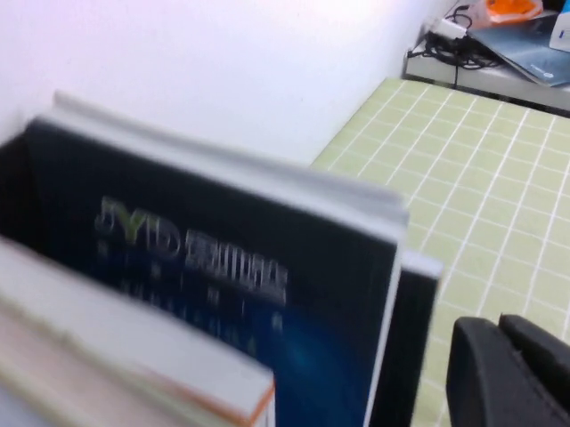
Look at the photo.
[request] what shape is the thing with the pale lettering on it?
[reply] it's a flat rectangular slab standing on its edge.
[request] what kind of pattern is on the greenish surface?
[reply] a grid of thin pale lines
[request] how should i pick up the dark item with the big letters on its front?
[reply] grip it by its top edge and lift it straight up so the ones next to it don't topple.
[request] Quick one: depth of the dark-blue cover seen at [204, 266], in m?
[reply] 0.300 m
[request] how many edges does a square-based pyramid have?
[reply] eight edges
